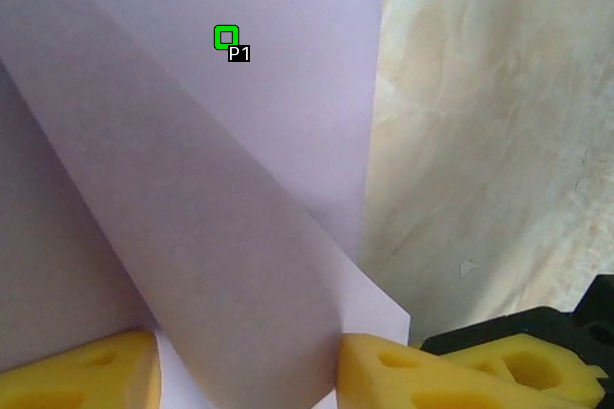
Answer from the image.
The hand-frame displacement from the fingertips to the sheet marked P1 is 4 millimeters left, 52 millimeters up and 20 millimeters forward.
